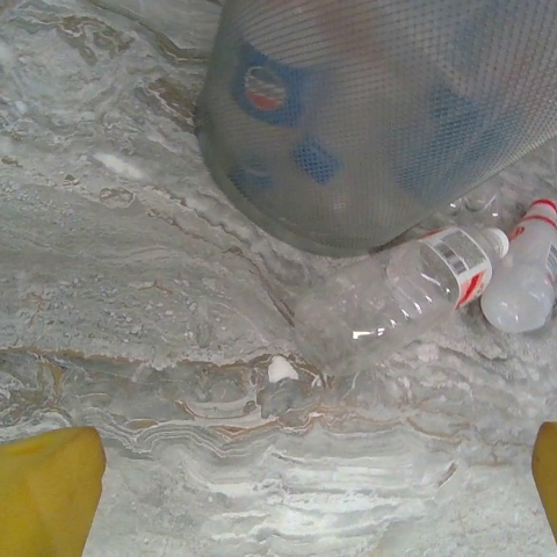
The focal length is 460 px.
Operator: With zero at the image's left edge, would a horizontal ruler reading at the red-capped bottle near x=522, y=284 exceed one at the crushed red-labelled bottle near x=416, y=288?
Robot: yes
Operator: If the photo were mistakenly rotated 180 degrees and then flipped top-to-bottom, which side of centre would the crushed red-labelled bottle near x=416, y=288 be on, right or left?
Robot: left
